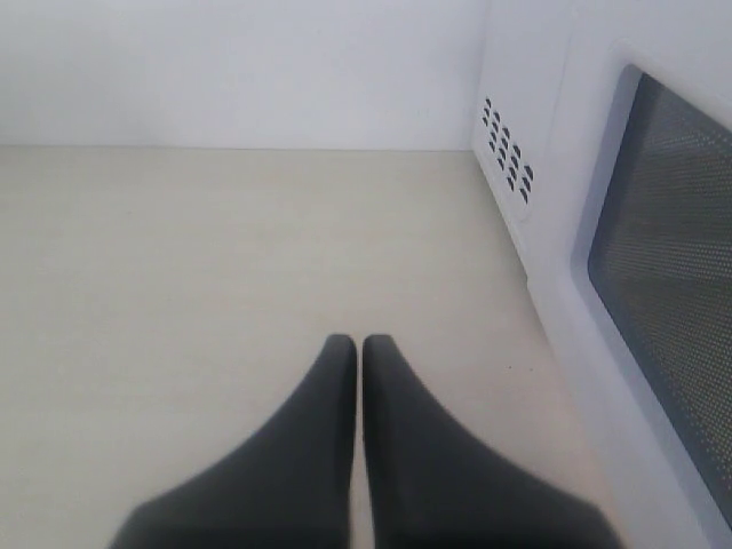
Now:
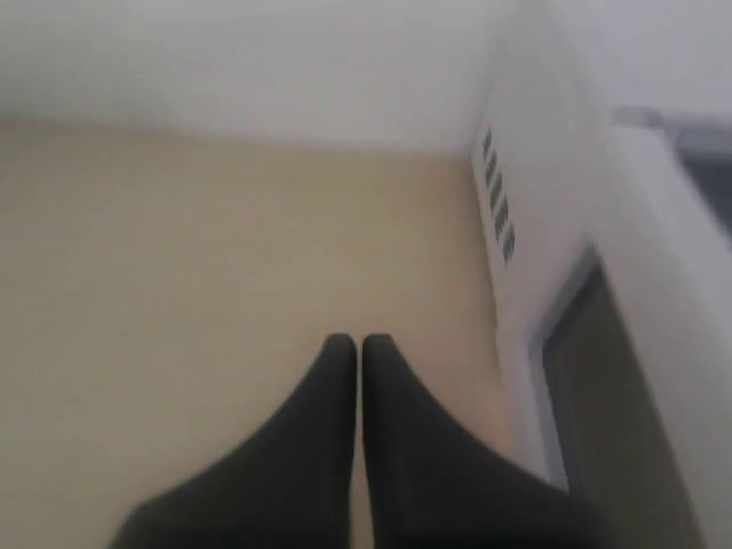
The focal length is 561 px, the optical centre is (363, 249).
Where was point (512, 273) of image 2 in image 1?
[537, 204]
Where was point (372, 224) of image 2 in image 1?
[376, 207]
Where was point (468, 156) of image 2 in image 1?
[469, 146]
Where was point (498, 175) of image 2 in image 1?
[503, 129]
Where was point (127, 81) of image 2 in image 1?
[115, 94]
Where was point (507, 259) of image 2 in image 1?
[526, 195]
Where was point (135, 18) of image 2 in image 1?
[122, 22]
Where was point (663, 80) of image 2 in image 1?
out of view
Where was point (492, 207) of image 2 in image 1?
[502, 166]
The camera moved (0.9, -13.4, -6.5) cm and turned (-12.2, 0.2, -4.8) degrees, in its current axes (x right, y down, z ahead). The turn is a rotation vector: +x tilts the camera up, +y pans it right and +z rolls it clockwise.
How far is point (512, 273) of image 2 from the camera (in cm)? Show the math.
Match in image 1: (537, 204)
Lens distortion: small
Without the rotation = (537, 204) rotated by (12.2, -0.2, 4.8) degrees = (550, 96)
Parallax in y = 96 - 273 = -177 px
Pixels from centre = 96 - 249 = -153 px
Depth = (focal length * move down - pixels from centre * move ahead) / parallax = (561 * (-13.4) - (-153) * (-6.5)) / (-177) = (-7517.4 - 994.5) / (-177) = -8511.9 / (-177) = 48.1 cm
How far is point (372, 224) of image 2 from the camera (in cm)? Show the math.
Match in image 1: (376, 207)
Lens distortion: small
Without the rotation = (376, 207) rotated by (12.2, -0.2, 4.8) degrees = (383, 84)
Parallax in y = 84 - 224 = -140 px
Pixels from centre = 84 - 249 = -165 px
Depth = (focal length * move down - pixels from centre * move ahead) / parallax = (561 * (-13.4) - (-165) * (-6.5)) / (-140) = (-7517.4 - 1072.5) / (-140) = -8589.9 / (-140) = 61.4 cm
